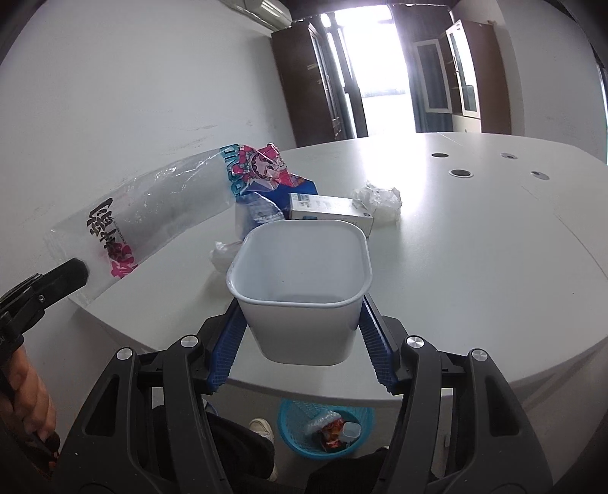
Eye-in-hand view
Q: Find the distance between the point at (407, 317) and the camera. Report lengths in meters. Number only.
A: 0.200
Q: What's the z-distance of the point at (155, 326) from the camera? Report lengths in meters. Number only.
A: 0.262
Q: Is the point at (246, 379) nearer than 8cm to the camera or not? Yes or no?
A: No
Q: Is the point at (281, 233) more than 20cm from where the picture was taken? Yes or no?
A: No
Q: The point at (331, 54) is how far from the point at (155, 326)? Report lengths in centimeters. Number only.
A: 357.6
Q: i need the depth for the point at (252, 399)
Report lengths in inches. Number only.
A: 32.0
